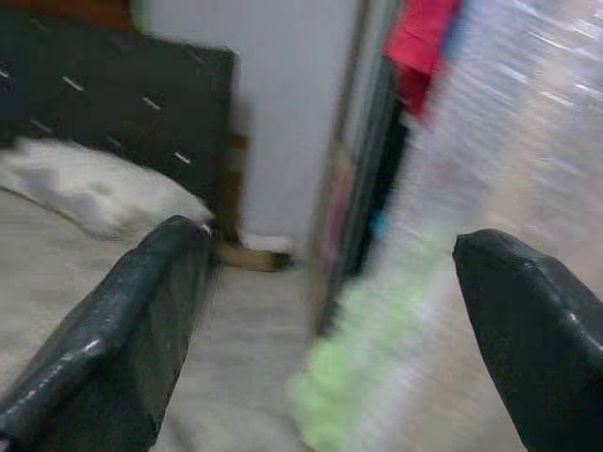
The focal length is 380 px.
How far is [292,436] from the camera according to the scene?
95.5cm

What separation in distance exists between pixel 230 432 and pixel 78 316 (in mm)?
1006

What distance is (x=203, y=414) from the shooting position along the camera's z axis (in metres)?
0.949

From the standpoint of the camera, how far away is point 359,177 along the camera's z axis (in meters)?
1.009

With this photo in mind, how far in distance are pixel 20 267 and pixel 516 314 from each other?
40.87 inches

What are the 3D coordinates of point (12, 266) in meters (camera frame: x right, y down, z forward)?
(-0.648, 0.104, 0.853)

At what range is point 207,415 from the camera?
0.949 metres

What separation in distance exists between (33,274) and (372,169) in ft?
2.735

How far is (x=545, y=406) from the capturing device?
0.222ft

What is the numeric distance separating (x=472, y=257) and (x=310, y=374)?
34.46 inches

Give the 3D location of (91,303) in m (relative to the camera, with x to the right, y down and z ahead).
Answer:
(-0.034, 0.013, 0.061)

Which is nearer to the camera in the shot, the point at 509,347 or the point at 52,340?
the point at 52,340

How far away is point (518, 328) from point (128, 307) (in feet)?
0.236

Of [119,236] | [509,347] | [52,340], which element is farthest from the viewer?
[119,236]

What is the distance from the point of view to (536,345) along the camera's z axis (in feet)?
0.228

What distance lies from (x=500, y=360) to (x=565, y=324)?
23 millimetres

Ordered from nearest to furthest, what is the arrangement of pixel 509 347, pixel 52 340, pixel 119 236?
pixel 52 340 < pixel 509 347 < pixel 119 236

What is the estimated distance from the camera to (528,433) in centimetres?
7.3

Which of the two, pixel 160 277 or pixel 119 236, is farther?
pixel 119 236

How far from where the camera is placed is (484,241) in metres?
0.089

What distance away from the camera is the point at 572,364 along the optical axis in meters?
0.061

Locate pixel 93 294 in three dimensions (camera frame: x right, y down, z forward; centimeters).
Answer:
(-3.5, 1.2, 6.4)

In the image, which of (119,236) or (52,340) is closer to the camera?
(52,340)
